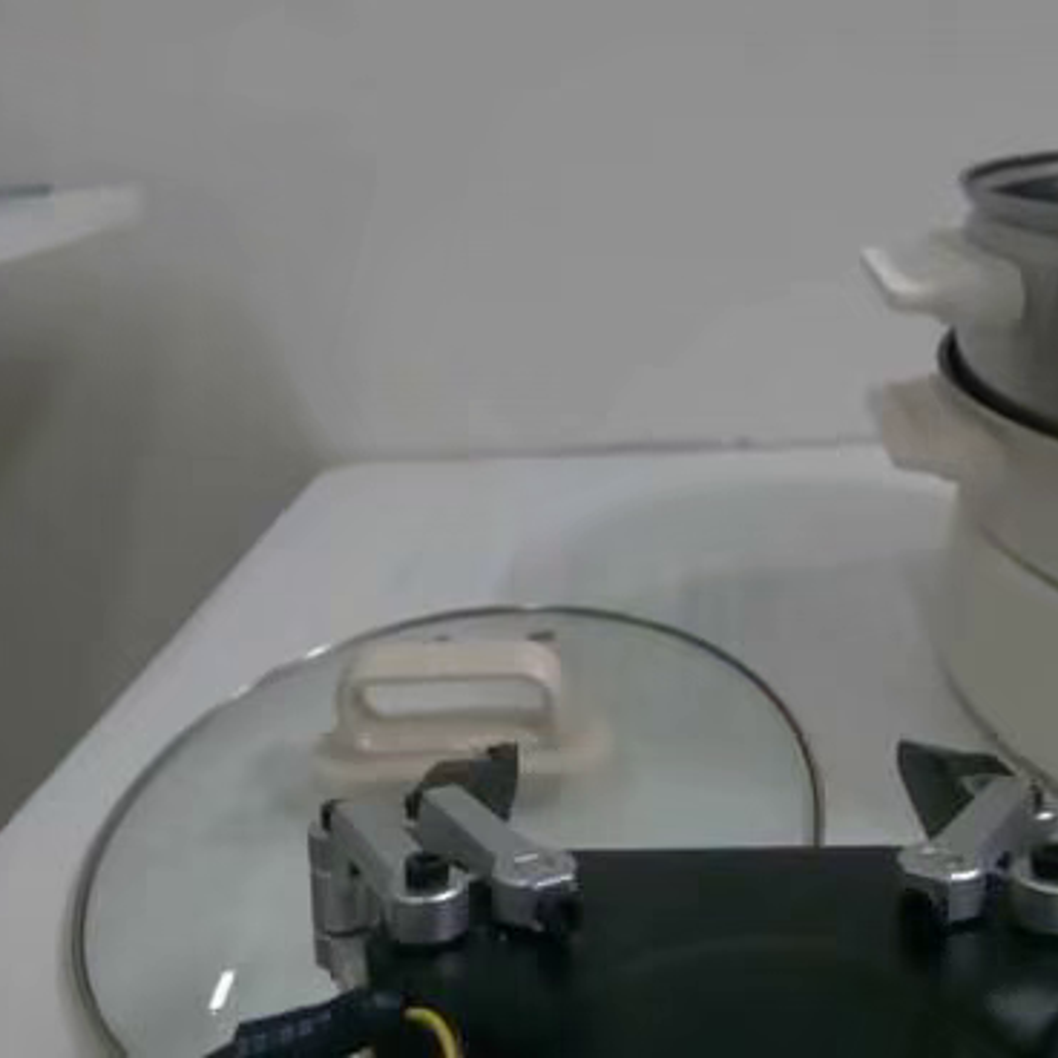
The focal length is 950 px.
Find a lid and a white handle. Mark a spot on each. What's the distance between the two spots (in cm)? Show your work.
Lid: at (662, 748), depth ≈ 40.8 cm
White handle: at (935, 277), depth ≈ 33.0 cm
Offset across the image ≈ 20.5 cm
Depth offset = 40.8 − 33.0 = 7.8 cm
Distance = √(offset across the image² + depth offset²) = √(20.5² + 7.8²) = 21.9 cm
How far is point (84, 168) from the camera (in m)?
0.645
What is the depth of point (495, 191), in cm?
64.5
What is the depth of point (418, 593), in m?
0.542
